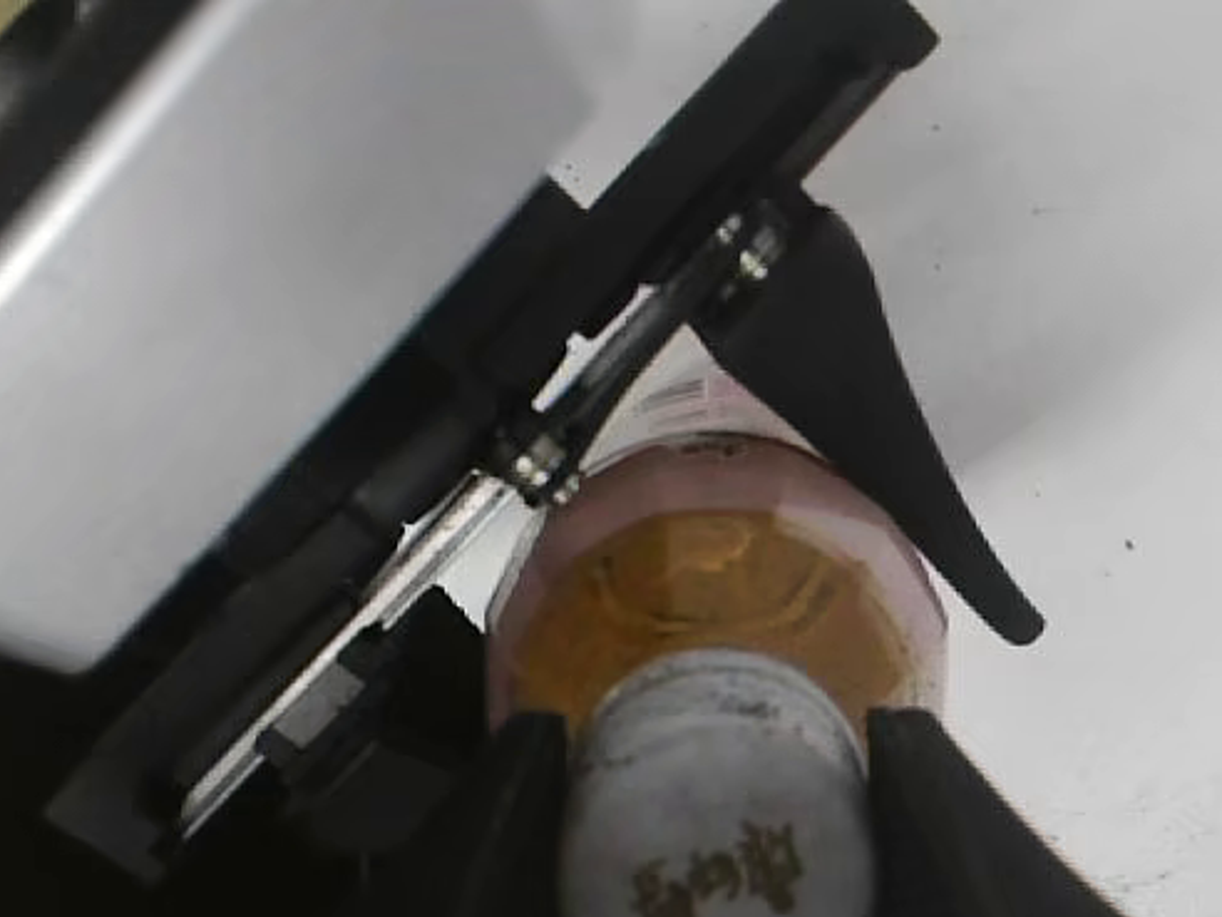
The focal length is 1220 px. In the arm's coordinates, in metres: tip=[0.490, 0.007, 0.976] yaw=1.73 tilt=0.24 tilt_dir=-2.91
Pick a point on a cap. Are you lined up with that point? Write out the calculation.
Cap: pixel (721, 866)
Spot straight below the gripper: (722, 806)
Offset right in the picture ≈ -0.001 m
Offset up in the picture ≈ 0.002 m
Picture right, in the arm's axes = (cos(yaw), sin(yaw)) = (cos(1.73), sin(1.73)) = (-0.159, 0.987)
Picture up, in the arm's axes = (-sin(yaw), cos(yaw)) = (-0.987, -0.159)
Move = offset right × picture right + offset up × picture up = -0.001 × (-0.159, 0.987) + 0.002 × (-0.987, -0.159) = (-0.002, -0.001) m
Goal = tip + move = (0.490, 0.007) + (-0.002, -0.001) = (0.488, 0.006) m
Length of the move = √((-0.002)² + (-0.001)²) = 0.002 m
Lined up (within 0.02 m)? 0.002 < 0.02, so yes
